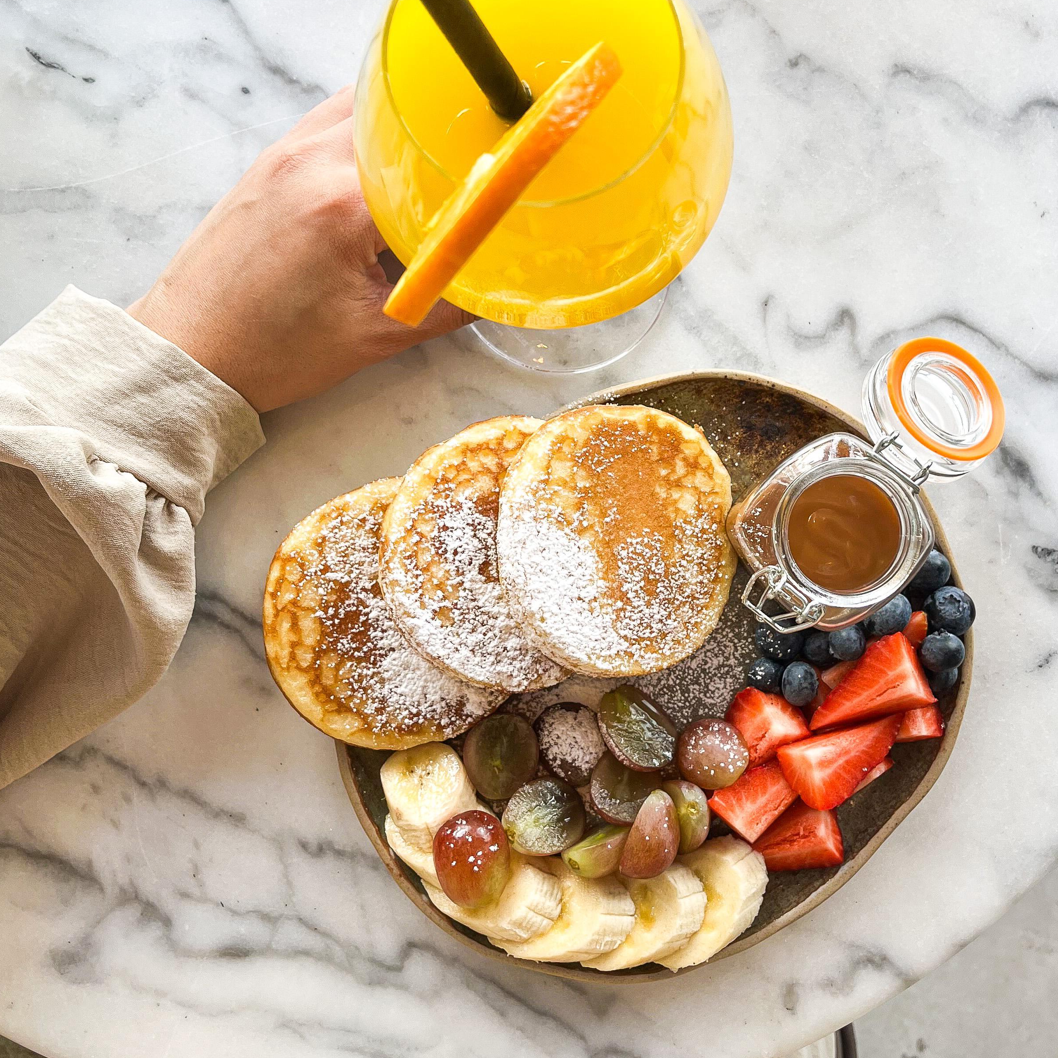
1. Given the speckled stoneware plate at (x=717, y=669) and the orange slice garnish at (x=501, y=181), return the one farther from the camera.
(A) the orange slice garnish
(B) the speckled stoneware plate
(B) the speckled stoneware plate
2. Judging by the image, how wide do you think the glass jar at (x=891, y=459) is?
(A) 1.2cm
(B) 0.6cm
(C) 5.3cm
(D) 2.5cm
(C) 5.3cm
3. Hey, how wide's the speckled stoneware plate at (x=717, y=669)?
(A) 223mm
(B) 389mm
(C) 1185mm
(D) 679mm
(A) 223mm
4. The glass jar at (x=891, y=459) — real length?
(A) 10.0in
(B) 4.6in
(B) 4.6in
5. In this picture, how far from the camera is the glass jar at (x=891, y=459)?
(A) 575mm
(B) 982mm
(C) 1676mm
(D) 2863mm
(A) 575mm
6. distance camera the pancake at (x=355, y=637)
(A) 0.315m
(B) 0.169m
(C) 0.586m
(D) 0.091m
(C) 0.586m
